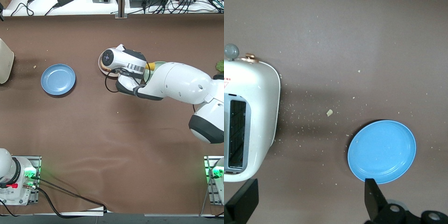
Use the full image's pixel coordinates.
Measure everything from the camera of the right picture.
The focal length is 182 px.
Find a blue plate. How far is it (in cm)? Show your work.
Location: (381, 150)
Endpoints: (357, 177), (406, 127)
Apparent span = sqrt((406 - 357)**2 + (177 - 127)**2) = 70 px
Real span ~ 19.8 cm
Distance = focal length * real span / apparent span = 182 * 19.8 / 70 = 51.5 cm
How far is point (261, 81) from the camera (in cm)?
30.2
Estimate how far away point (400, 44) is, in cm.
45.4
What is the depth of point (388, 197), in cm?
57.8
